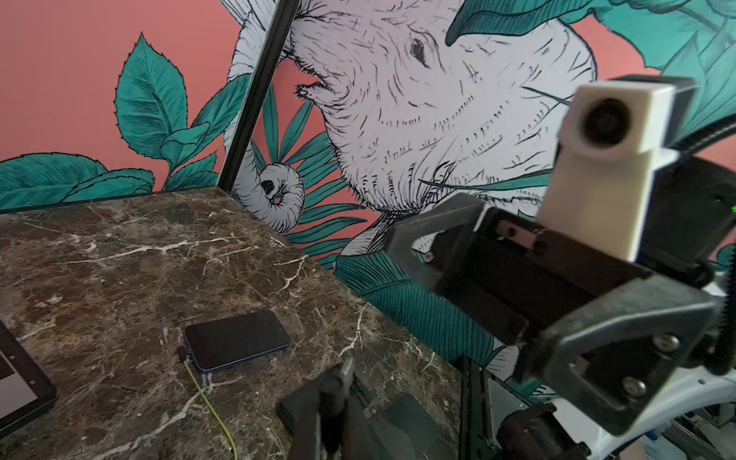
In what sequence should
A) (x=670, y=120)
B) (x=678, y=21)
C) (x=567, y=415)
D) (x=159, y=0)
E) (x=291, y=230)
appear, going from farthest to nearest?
(x=291, y=230)
(x=678, y=21)
(x=159, y=0)
(x=567, y=415)
(x=670, y=120)

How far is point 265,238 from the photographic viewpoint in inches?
27.68

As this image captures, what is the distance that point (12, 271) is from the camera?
1.087ft

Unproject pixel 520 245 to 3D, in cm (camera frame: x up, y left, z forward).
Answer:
(-0.9, -9.3, 21.0)

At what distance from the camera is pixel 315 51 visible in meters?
0.736

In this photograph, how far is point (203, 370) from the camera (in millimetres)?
365

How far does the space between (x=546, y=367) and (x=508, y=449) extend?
385 millimetres

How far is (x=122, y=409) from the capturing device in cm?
29.1

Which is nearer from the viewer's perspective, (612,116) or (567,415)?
(612,116)

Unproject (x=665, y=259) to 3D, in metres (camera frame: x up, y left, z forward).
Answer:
(-0.017, -0.180, 0.216)

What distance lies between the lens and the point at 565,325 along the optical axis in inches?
4.55

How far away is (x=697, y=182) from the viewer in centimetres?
20.8

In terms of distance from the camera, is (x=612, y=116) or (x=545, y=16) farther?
(x=545, y=16)

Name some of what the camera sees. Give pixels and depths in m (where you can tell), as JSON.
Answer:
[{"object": "phones", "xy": [237, 339], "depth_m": 0.427}, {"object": "cord", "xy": [225, 431]}, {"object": "small dark plug", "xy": [333, 399], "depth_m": 0.083}]

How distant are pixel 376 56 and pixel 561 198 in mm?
615

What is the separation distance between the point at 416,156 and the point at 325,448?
0.663 m

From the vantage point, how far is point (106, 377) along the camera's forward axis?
0.304 metres

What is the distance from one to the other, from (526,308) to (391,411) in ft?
1.183
